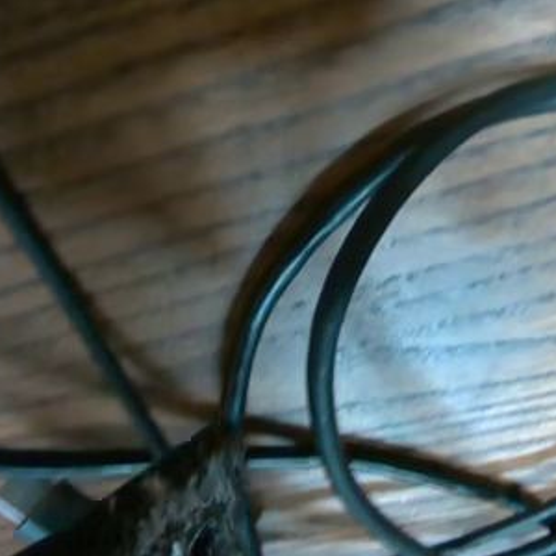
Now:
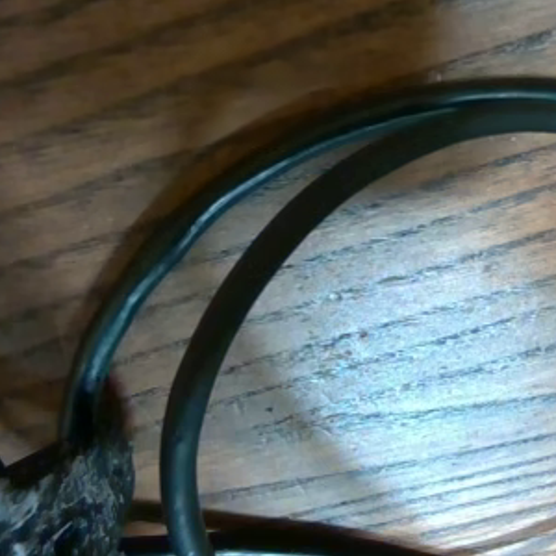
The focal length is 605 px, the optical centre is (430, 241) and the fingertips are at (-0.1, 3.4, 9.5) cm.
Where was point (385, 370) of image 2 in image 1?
[425, 309]
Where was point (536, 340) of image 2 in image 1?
[551, 287]
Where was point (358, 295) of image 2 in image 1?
[408, 243]
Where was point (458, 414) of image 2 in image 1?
[483, 350]
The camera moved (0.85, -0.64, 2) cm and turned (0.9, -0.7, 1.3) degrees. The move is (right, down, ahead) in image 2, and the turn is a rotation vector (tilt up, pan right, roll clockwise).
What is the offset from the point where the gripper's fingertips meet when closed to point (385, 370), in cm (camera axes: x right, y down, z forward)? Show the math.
Match in image 1: (425, 309)
Lens distortion: small
Without the rotation = (425, 309) rotated by (-0.9, 0.7, -1.3) degrees = (434, 319)
Shift in y = 319 - 370 = -51 px
Pixels from centre = 319 - 241 = 78 px
Depth = (focal length * move down - pixels from centre * move ahead) / shift = (605 * (-0.64) - 78 * 2) / (-51) = (-387.2 - 156) / (-51) = -543.2 / (-51) = 10.7 cm
Right of the camera = (x - centre x) * depth / focal length = (385 - 430) * 10.7 / 605 = -0.8 cm
Down from the camera = (y - centre y) * depth / focal length = (370 - 241) * 10.7 / 605 = 2.3 cm
Offset = (right, down, depth) - fingertips = (-0.8, 2.3, 10.7) - (-0.1, 3.4, 9.5) = (-0.7, -1.1, 1.2) cm
Between the fingers? maybe
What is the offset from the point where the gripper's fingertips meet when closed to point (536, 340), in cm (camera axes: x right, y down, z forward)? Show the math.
Match in image 1: (551, 287)
Lens distortion: small
Without the rotation = (551, 287) rotated by (-0.9, 0.7, -1.3) degrees = (560, 294)
Shift in y = 294 - 340 = -46 px
Pixels from centre = 294 - 241 = 53 px
Depth = (focal length * move down - pixels from centre * move ahead) / shift = (605 * (-0.64) - 53 * 2) / (-46) = (-387.2 - 106) / (-46) = -493.2 / (-46) = 10.7 cm
Right of the camera = (x - centre x) * depth / focal length = (536 - 430) * 10.7 / 605 = 1.9 cm
Down from the camera = (y - centre y) * depth / focal length = (340 - 241) * 10.7 / 605 = 1.8 cm
Offset = (right, down, depth) - fingertips = (1.9, 1.8, 10.7) - (-0.1, 3.4, 9.5) = (2.0, -1.6, 1.2) cm
Between the fingers? no
